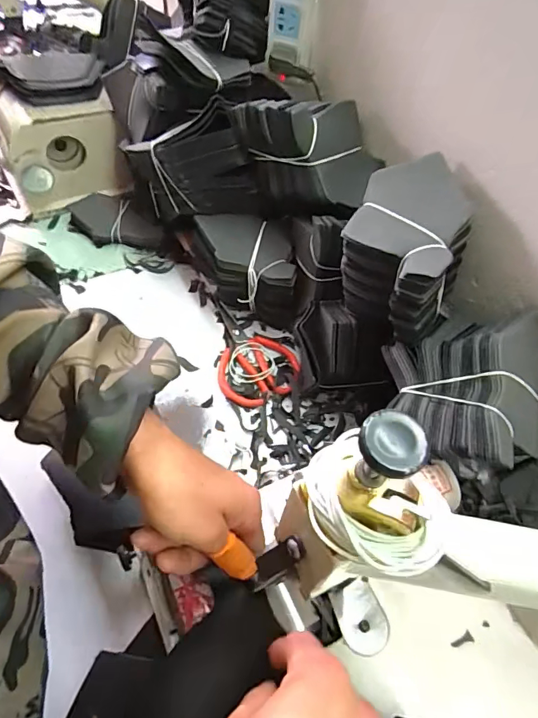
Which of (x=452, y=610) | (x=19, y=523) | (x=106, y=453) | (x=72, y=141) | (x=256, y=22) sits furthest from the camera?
(x=72, y=141)

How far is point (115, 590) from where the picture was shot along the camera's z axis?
0.45 metres

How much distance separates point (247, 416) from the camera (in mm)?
560

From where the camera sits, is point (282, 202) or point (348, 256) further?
point (282, 202)

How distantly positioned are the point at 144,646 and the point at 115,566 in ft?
0.26

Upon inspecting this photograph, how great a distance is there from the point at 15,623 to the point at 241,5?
0.71 metres

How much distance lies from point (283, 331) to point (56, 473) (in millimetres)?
337

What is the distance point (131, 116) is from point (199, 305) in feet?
0.92

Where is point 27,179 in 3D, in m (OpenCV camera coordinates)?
(-0.370, -0.275, 0.692)

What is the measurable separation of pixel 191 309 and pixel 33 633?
0.42 meters

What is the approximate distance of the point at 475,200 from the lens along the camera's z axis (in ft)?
1.39

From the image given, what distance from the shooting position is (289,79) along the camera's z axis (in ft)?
1.95

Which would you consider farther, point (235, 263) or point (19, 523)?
point (235, 263)

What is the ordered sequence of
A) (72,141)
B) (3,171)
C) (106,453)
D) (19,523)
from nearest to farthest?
1. (106,453)
2. (19,523)
3. (72,141)
4. (3,171)

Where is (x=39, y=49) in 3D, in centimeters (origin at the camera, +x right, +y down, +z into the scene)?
(-39.1, -52.7, 77.0)

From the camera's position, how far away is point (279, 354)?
617 mm

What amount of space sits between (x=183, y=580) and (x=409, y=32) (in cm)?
57.3

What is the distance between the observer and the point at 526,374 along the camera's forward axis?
0.37 metres

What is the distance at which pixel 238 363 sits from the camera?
60.2 centimetres

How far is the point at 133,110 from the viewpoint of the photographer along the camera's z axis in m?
0.62

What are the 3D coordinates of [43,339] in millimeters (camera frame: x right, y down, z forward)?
(-140, -12, 279)

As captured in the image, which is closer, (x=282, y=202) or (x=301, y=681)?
(x=301, y=681)

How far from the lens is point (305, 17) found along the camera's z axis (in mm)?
546
